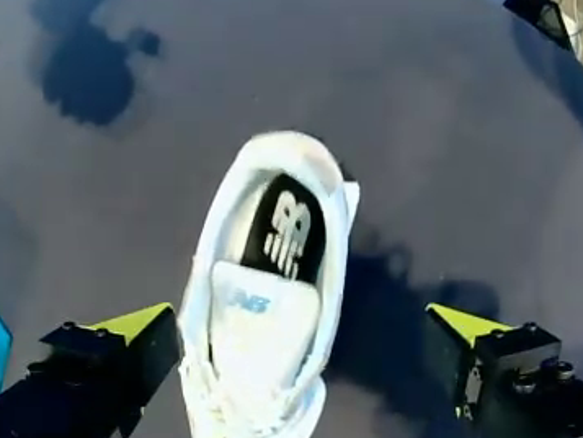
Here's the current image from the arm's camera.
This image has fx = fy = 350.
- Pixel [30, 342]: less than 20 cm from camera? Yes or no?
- no
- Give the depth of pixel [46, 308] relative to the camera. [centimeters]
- Around 31.1 cm.
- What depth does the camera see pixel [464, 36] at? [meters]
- It's 0.282 m away.
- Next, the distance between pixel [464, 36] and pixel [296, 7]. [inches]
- Best guess: 7.0 in.
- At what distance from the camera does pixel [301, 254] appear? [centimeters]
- Approximately 23.2 cm.
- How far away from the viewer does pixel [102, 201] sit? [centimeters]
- Estimated at 31.1 cm.
